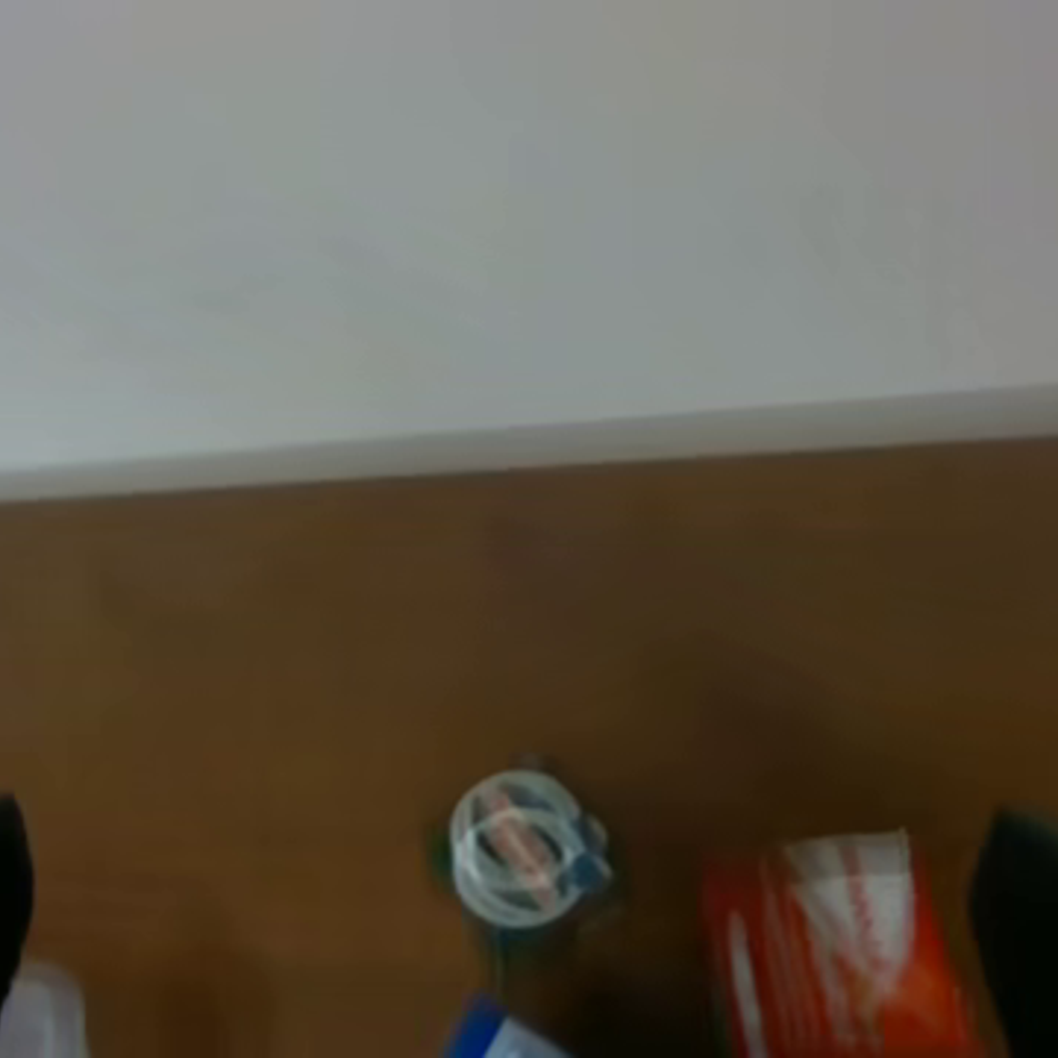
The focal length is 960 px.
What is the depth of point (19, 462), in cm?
63.9
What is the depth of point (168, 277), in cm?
55.1
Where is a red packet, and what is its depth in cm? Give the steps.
Pixel: (839, 985)
Edge pixels: (715, 978), (941, 938)
Apparent span = sqrt((941 - 715)^2 + (978 - 938)^2) = 230 px
Real span: about 8.3 cm
Distance from the camera = focal length * real span / apparent span = 960 * 8.3 / 230 = 34.6 cm
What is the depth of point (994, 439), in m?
0.610
